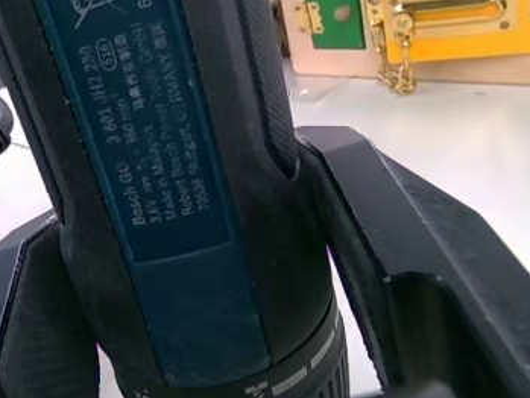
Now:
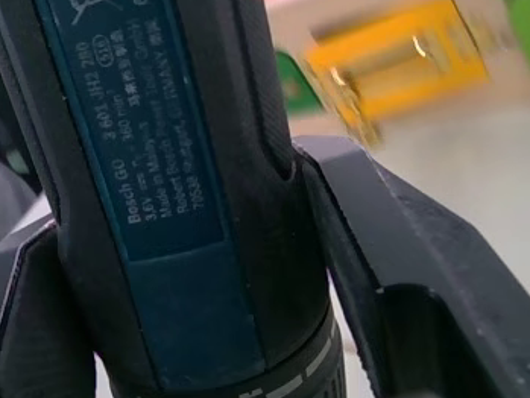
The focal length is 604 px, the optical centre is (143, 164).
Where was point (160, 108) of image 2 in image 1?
moved
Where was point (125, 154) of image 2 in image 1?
moved
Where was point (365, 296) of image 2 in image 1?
on the gripper
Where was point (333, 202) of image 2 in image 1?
on the gripper
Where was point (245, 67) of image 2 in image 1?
on the gripper
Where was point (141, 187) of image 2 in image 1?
moved
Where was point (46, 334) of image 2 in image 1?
on the gripper
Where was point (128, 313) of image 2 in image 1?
on the gripper
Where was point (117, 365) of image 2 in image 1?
on the gripper
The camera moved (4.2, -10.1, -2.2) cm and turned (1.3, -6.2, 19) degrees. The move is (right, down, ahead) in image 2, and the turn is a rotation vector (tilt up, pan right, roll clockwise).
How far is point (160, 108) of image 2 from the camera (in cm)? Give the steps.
Same point in image 1: it moved, so can't triangulate
Depth by eye ≈ 6.5 cm
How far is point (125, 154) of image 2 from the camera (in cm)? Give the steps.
Same point in image 1: it moved, so can't triangulate
Depth by eye ≈ 6.7 cm
